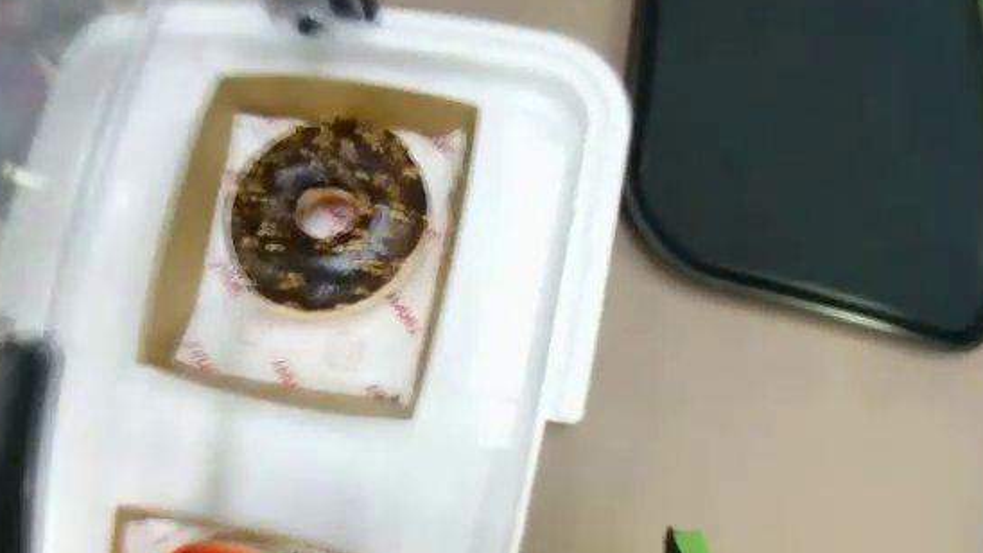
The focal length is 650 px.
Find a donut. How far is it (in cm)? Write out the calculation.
Pixel: (343, 167)
Edges: (243, 270), (413, 162)
Size in pixels = √((413 - 243)² + (270 - 162)²) = 201 px
Real size ≈ 8.9 cm
Depth = focal length · real size / size in pixels = 650 · 8.9 / 201 = 28.8 cm
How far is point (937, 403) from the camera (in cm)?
29.9
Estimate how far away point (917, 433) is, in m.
0.298
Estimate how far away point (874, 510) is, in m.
0.298
